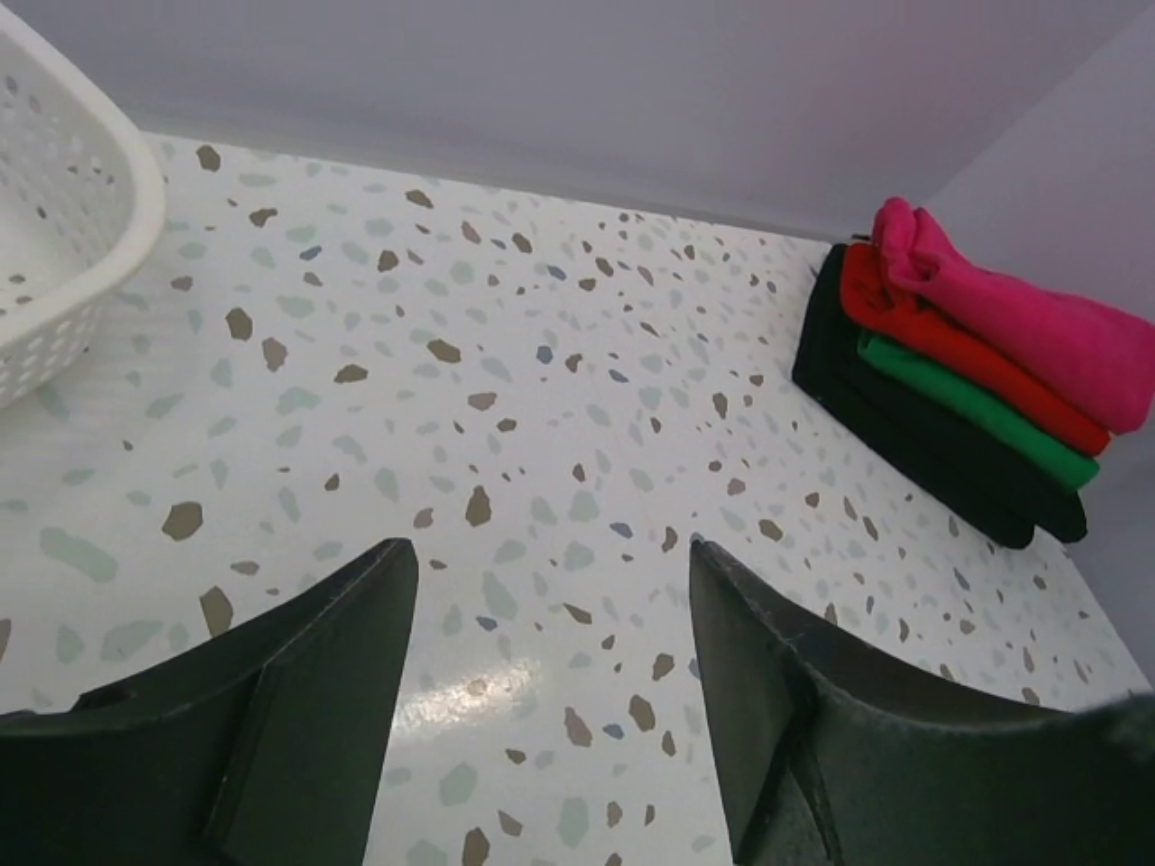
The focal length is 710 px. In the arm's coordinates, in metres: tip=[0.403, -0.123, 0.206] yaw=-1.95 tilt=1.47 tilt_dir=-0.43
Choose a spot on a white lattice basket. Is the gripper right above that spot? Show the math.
White lattice basket: pixel (82, 184)
Where the gripper would land: (341, 740)
Gap right in the picture: about -0.160 m
Gap up in the picture: about 0.194 m
Picture right, in the arm's axes = (cos(yaw), sin(yaw)) = (cos(-1.95), sin(-1.95)) = (-0.370, -0.929)
Picture up, in the arm's axes = (-sin(yaw), cos(yaw)) = (0.929, -0.370)
Move = gap right * picture right + gap up * picture up = -0.160 * (-0.370, -0.929) + 0.194 * (0.929, -0.370) = (0.239, 0.077) m
Goal = tip + move = (0.403, -0.123) + (0.239, 0.077) = (0.642, -0.046) m
Distance to move = sqrt(0.239^2 + 0.077^2) = 0.251 m
Lined up (within 0.02 m)? 0.251 >= 0.02, so no
